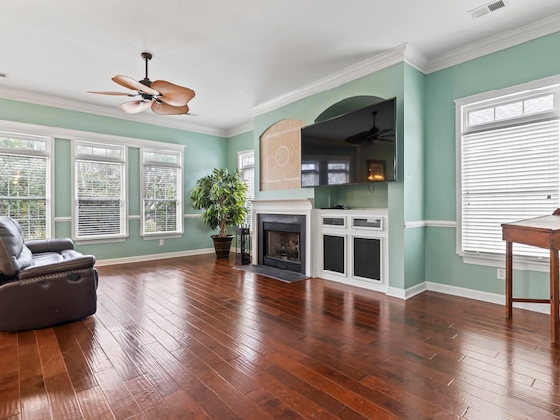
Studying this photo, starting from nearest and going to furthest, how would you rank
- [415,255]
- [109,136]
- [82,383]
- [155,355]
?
[82,383] → [155,355] → [415,255] → [109,136]

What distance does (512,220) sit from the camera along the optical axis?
3447 millimetres

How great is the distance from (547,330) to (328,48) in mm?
3647

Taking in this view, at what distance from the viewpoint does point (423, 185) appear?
4.11 m

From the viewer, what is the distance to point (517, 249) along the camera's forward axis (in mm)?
3421

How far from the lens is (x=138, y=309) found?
3267mm

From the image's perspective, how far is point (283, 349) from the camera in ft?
7.74

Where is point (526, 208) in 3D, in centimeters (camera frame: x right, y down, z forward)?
(265, -2, 335)

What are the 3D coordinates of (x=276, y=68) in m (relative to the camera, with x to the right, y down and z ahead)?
(-0.06, -1.98, 4.21)

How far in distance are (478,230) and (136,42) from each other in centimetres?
462

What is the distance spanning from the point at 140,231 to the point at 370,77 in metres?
5.07

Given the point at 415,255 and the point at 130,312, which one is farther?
the point at 415,255

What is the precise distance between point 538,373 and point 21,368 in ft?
11.5

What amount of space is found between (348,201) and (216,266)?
2.72 metres

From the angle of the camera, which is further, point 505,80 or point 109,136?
point 109,136

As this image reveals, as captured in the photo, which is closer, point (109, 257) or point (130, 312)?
point (130, 312)

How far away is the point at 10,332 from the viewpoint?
261cm

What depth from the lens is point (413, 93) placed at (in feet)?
12.8

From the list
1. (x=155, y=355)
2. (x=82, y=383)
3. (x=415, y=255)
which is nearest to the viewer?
(x=82, y=383)

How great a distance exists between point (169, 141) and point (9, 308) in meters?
4.65

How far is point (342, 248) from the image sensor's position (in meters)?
4.42

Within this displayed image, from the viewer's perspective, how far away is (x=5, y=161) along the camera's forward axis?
4.75 m

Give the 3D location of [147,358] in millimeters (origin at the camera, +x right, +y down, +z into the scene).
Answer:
(-986, 1101, 2201)
